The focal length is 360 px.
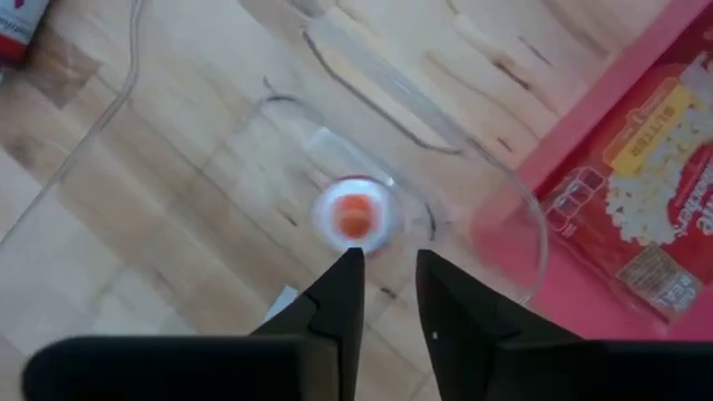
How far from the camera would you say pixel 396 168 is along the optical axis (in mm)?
229

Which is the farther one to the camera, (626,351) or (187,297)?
(187,297)

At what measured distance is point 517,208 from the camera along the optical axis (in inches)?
8.88

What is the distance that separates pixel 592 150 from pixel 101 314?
1.061ft

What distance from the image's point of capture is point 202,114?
232mm

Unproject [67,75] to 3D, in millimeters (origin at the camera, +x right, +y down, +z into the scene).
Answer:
(-190, -83, 235)

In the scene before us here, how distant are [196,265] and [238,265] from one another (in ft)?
0.091

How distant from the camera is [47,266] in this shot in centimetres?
23.5

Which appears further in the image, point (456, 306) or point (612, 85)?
point (612, 85)

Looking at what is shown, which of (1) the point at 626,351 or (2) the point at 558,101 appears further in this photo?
(2) the point at 558,101

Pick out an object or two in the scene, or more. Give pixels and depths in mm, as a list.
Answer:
- popcorn packet (646,189): 207 mm

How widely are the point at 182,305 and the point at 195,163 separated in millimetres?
93

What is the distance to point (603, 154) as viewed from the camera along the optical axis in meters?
0.209

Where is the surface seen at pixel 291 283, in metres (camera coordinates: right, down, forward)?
(-0.042, 0.052, 0.230)

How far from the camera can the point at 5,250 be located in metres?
0.236

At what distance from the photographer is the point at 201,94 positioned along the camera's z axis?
23.2 cm

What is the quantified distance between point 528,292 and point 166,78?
26.9cm

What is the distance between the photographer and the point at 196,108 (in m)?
0.232
